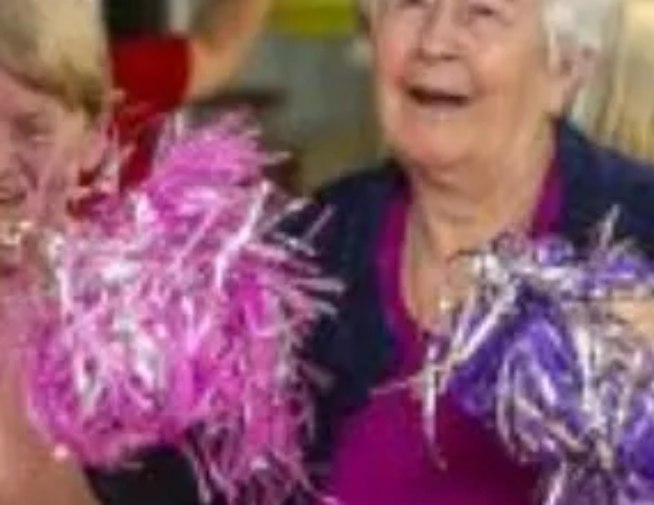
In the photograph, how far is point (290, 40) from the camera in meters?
9.14

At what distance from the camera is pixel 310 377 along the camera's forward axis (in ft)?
9.21

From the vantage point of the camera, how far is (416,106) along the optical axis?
2772mm

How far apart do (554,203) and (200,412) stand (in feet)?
1.17

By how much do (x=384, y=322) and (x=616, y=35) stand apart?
10.1 inches

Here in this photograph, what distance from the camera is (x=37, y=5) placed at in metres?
3.10

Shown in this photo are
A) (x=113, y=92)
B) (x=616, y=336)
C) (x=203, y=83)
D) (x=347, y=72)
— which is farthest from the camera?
(x=347, y=72)

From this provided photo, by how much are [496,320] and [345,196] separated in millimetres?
481

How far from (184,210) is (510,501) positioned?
300 mm

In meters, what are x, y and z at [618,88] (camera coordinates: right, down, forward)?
(0.23, -0.13, 3.52)

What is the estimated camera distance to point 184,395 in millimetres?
2563

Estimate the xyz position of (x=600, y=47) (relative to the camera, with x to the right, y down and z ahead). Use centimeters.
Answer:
(17, -13, 286)

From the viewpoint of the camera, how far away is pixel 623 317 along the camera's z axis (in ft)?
8.22

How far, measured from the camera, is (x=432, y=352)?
2519 millimetres

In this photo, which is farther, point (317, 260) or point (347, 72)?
point (347, 72)

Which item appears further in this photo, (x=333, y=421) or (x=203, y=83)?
(x=203, y=83)

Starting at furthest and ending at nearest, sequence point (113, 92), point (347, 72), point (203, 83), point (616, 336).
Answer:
1. point (347, 72)
2. point (203, 83)
3. point (113, 92)
4. point (616, 336)

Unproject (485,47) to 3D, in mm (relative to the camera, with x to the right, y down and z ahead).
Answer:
(98, -127, 2772)

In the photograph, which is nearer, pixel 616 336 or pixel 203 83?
pixel 616 336

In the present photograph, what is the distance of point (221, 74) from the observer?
518 cm

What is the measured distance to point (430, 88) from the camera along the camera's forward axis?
9.07 feet

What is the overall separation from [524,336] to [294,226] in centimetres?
44

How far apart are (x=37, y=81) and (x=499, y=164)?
373mm
